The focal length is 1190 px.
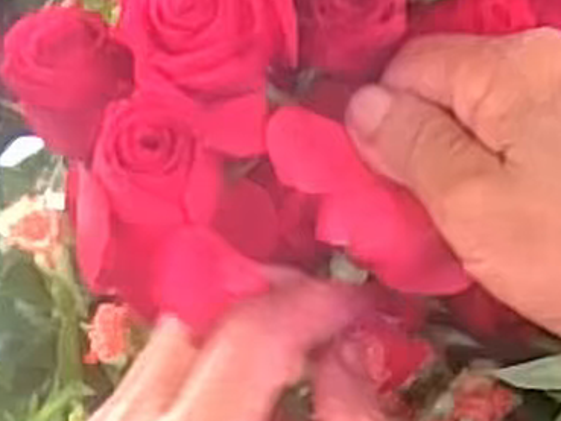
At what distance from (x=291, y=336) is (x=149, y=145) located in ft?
0.209

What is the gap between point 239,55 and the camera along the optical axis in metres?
0.303

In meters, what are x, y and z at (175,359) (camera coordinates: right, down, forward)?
(-0.026, 0.037, 0.294)

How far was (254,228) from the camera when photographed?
1.100 ft

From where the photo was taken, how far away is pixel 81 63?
1.091 ft

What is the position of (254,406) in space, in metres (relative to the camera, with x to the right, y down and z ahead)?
(-0.006, 0.047, 0.283)

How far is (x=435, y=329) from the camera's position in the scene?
374 mm

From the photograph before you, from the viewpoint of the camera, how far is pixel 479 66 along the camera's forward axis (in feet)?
0.977

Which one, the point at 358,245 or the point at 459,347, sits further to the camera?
the point at 459,347

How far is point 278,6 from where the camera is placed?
30.4 cm

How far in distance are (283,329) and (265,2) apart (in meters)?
0.081

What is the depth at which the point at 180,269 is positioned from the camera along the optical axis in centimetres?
29.7

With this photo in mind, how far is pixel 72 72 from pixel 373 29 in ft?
0.274

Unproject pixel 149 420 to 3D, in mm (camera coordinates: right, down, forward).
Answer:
(-31, 50, 285)

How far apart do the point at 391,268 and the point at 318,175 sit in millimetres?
32

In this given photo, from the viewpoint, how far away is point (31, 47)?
0.333 m

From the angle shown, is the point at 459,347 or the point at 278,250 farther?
the point at 459,347

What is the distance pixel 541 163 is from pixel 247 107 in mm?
90

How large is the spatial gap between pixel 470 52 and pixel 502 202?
1.78 inches

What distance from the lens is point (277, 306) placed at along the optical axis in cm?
29.8
